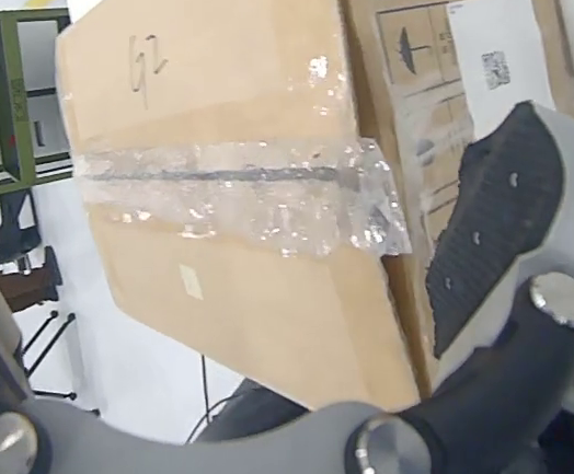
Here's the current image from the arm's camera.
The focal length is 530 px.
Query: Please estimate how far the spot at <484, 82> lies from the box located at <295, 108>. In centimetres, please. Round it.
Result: 8 cm
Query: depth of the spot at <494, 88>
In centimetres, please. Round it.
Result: 23 cm
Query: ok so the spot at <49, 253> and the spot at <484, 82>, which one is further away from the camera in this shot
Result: The spot at <49, 253>
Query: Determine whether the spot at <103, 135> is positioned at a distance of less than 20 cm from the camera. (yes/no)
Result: No
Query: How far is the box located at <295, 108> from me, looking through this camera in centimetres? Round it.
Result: 21 cm
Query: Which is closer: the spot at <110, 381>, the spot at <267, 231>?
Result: The spot at <267, 231>
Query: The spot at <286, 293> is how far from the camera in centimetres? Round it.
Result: 26 cm
